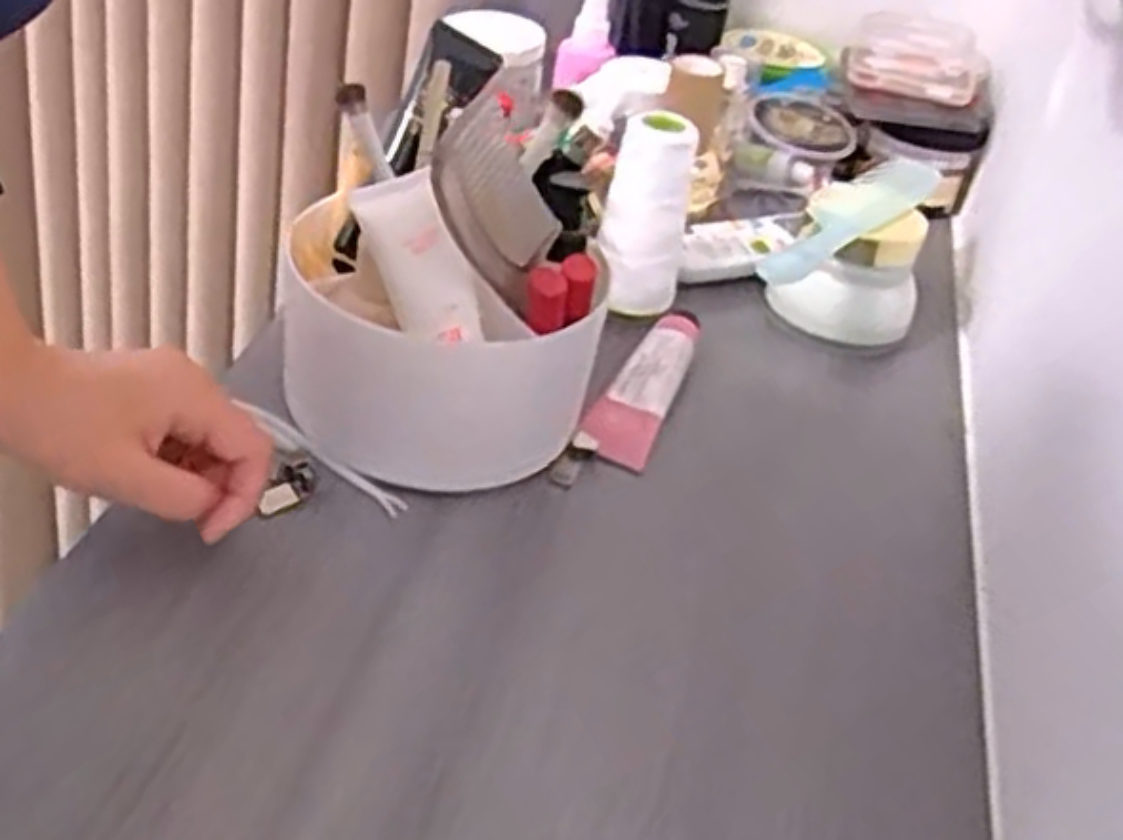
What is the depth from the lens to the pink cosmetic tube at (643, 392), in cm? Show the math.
Edges: (674, 312), (606, 462)
Real span across the line of sight: about 8.2 cm
Span in the image = sqrt((674 - 606)^2 + (462 - 312)^2) = 165 px
Focal length: about 1250 px
Depth = focal length * real span / span in the image = 1250 * 8.2 / 165 = 62.1 cm
